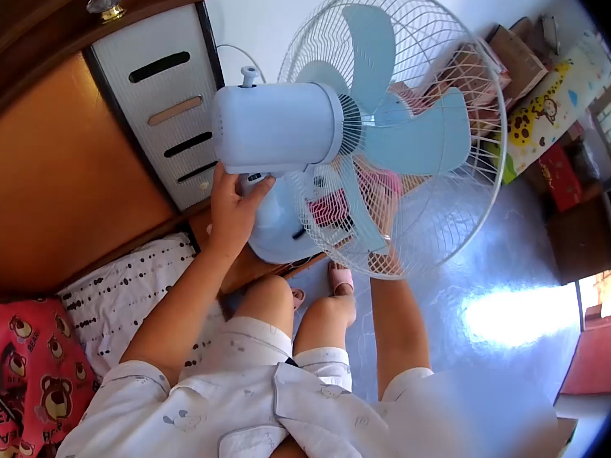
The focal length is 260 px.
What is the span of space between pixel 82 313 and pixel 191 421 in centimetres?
59.4

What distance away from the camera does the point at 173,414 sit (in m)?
0.18

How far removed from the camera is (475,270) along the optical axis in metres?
1.46

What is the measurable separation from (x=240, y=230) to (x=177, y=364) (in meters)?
0.21

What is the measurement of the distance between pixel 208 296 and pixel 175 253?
33.4 cm

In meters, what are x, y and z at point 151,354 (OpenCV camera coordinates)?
(-0.198, 0.171, 0.266)

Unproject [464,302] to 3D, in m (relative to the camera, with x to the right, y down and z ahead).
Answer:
(0.987, 0.431, 1.294)

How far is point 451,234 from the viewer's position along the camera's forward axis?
139.7 centimetres

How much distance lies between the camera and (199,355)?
1.754ft

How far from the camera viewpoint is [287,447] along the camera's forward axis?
0.18m

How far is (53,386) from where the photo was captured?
249 mm

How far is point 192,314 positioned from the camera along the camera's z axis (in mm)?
309

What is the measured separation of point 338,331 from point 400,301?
0.880 ft

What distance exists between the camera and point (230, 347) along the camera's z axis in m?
0.47

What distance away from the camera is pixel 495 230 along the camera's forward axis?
5.845 ft

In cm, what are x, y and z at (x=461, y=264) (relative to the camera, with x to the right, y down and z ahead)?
(103.9, 22.5, 145.5)

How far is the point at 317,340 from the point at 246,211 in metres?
0.39

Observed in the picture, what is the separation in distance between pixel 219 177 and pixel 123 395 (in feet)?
0.97
